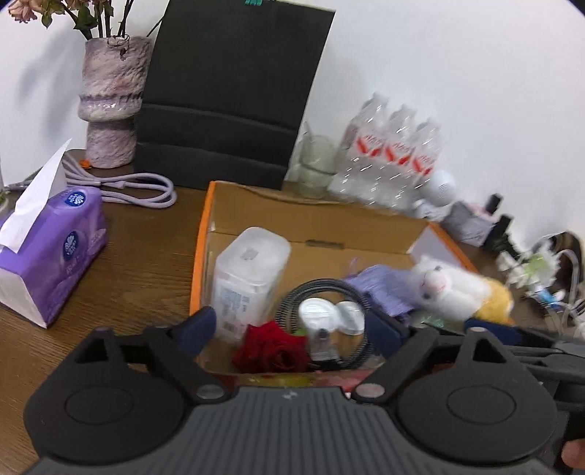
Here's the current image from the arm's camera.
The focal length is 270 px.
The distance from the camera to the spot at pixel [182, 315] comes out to 230 mm.
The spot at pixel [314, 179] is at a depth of 494 mm.
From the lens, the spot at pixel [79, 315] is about 187 mm away.
